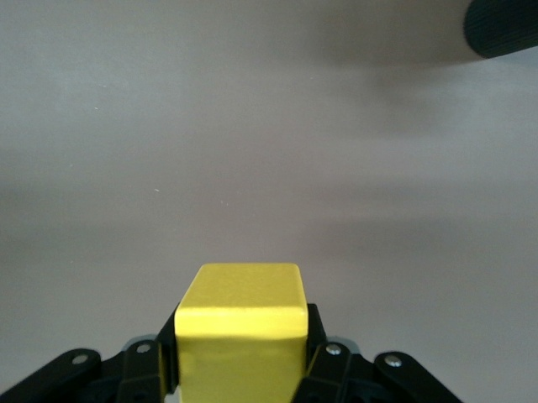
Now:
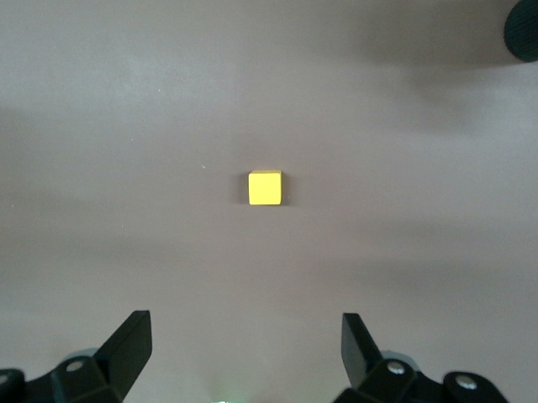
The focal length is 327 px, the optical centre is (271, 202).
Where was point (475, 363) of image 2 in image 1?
[454, 361]
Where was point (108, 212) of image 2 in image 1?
[53, 248]
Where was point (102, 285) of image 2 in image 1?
[55, 328]
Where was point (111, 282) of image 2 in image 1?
[65, 323]
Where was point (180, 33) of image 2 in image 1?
[113, 41]
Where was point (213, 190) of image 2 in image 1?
[169, 214]
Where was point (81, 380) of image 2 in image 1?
on the gripper
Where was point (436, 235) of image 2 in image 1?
[409, 241]
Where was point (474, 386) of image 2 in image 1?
on the gripper
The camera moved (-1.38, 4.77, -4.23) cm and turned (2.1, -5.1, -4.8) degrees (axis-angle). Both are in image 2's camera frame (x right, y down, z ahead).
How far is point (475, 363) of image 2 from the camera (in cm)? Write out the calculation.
In image 1: (454, 361)
Lens distortion: small
Without the rotation = (454, 361) rotated by (-2.1, 5.1, 4.8) degrees = (483, 403)
Disparity in y = 403 - 363 = 40 px
Pixels from centre = 403 - 202 = 201 px
Depth = (focal length · move down - pixels from centre · move ahead) / disparity = (327 · 4.77 - 201 · (-4.23)) / 40 = (1559.79 - (-850.23)) / 40 = 2410.02 / 40 = 60.3 cm
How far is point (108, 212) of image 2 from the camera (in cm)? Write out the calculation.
In image 1: (53, 248)
Lens distortion: small
Without the rotation = (53, 248) rotated by (-2.1, 5.1, 4.8) degrees = (89, 241)
Disparity in y = 241 - 212 = 29 px
Pixels from centre = 241 - 202 = 39 px
Depth = (focal length · move down - pixels from centre · move ahead) / disparity = (327 · 4.77 - 39 · (-4.23)) / 29 = (1559.79 - (-164.97)) / 29 = 1724.76 / 29 = 59.5 cm
